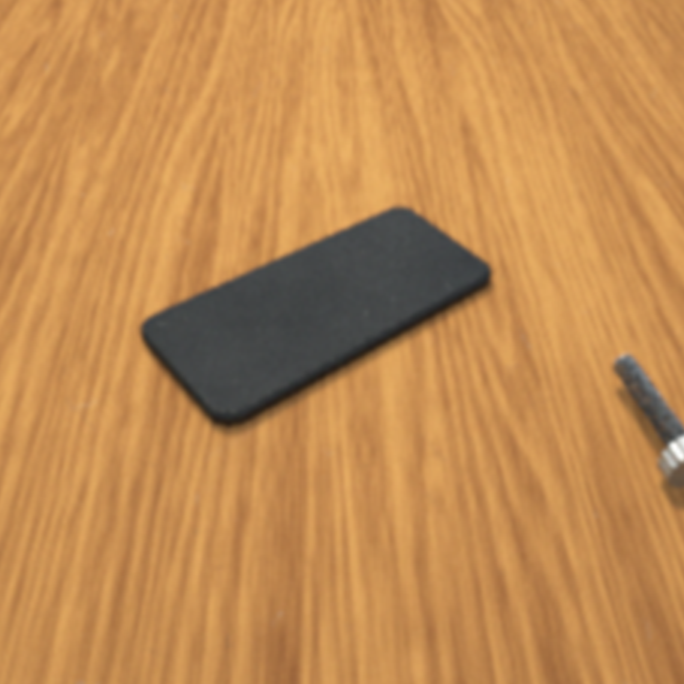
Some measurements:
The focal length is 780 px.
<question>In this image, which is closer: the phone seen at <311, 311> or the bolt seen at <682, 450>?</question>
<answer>the bolt</answer>
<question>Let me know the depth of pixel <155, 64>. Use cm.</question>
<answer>around 52.9cm</answer>
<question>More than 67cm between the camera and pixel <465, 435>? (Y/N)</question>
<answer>N</answer>
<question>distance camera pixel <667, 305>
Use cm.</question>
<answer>around 35.1cm</answer>
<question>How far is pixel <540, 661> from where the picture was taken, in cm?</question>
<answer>around 23.6cm</answer>
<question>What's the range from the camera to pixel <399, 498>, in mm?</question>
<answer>around 282mm</answer>
